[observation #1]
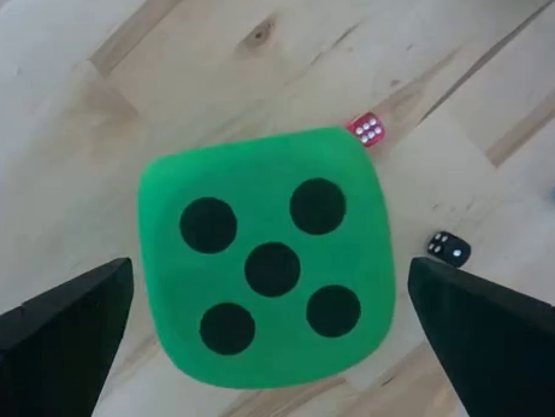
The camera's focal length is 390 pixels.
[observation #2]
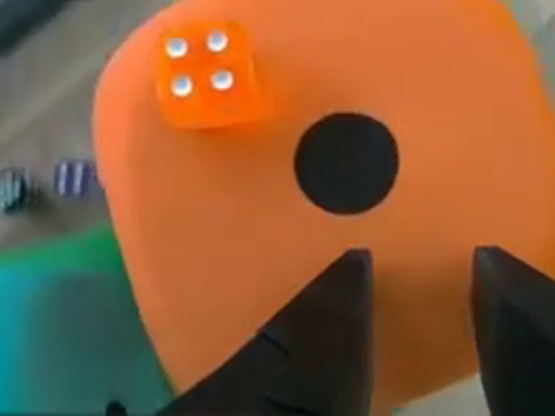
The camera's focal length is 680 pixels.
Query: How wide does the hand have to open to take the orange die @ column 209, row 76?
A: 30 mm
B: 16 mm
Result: B
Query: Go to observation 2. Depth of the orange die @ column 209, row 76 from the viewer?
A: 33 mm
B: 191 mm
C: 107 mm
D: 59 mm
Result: C
